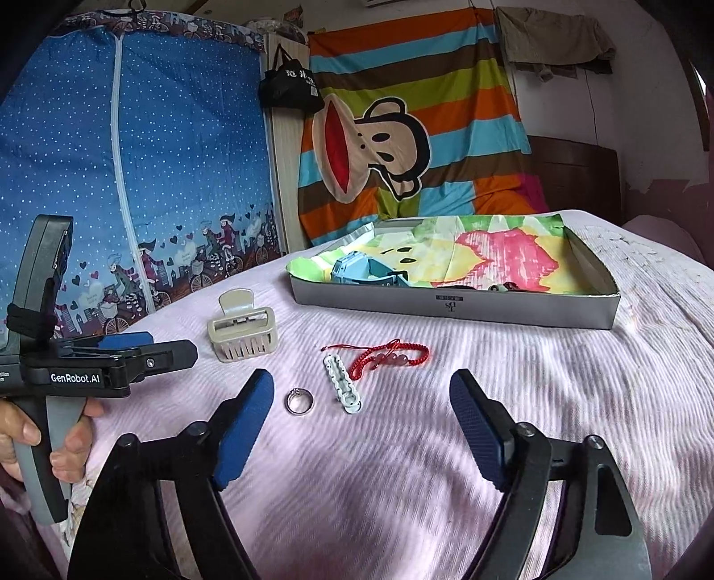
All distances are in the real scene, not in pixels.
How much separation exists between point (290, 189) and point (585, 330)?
4.835 ft

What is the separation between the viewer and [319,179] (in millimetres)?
1388

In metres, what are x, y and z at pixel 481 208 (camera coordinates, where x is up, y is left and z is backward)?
(0.426, -0.564, -1.124)

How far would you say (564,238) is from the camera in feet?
1.038

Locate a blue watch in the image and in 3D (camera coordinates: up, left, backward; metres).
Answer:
[362, 270], at (0.035, -0.004, -0.313)

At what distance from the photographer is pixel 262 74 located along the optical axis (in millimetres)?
972

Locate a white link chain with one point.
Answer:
(342, 384)

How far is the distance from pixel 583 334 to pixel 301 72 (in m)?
1.547

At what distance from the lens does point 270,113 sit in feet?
3.678

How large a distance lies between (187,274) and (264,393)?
92.7cm

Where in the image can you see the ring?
[299, 400]

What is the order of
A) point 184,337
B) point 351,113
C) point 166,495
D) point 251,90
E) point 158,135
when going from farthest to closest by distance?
1. point 351,113
2. point 251,90
3. point 158,135
4. point 184,337
5. point 166,495

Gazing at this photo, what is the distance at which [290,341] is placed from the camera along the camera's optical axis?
23.8 centimetres

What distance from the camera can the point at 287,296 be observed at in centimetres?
31.9

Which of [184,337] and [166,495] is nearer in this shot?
[166,495]

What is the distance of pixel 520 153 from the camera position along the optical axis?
111.8 centimetres

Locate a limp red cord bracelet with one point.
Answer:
(393, 355)

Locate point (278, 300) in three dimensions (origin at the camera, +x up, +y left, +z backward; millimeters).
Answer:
(0, 92, -303)

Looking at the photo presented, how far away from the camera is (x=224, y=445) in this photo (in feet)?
0.213

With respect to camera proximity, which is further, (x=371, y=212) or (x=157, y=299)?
(x=371, y=212)

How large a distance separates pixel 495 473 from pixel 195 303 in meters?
0.313

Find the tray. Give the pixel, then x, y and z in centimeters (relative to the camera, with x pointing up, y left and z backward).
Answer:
(455, 308), at (-0.6, -8.4, -22.7)
